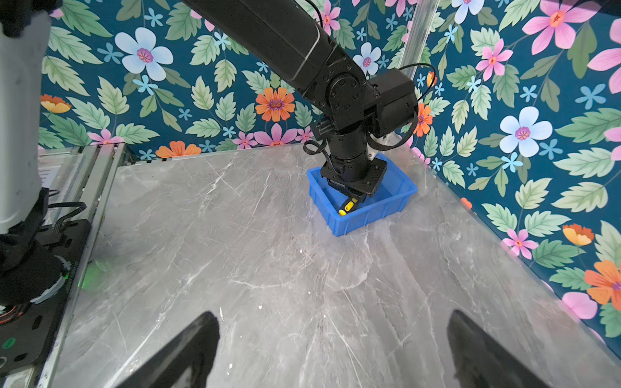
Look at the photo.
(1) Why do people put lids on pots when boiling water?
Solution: To trap heat and boil faster.
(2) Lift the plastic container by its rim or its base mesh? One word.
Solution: Rim
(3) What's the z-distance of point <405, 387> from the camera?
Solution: 11.3 inches.
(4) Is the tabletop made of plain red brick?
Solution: No, it's grey and marble-patterned.
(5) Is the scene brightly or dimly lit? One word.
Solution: Brightly
